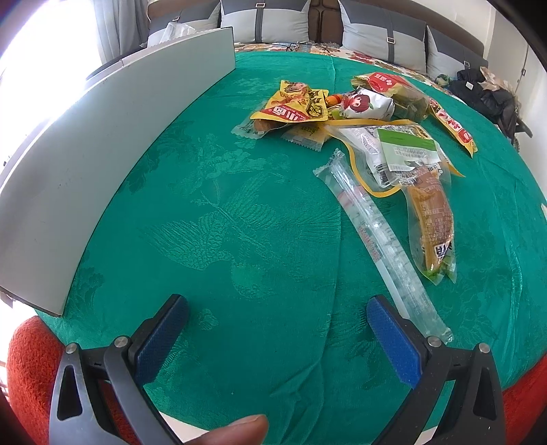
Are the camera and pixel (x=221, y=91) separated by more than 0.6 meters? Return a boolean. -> False
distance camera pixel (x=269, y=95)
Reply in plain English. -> Maybe 0.242 meters.
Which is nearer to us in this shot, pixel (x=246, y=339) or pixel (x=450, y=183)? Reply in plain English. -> That's pixel (x=246, y=339).
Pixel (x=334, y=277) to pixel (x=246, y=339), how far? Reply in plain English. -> Straight line: 0.061 meters.
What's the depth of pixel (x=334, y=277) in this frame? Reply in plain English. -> 0.119 meters or so.
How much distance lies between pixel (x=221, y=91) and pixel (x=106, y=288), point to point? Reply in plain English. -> Roughly 0.299 meters in a straight line.
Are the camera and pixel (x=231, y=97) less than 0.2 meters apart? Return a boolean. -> False
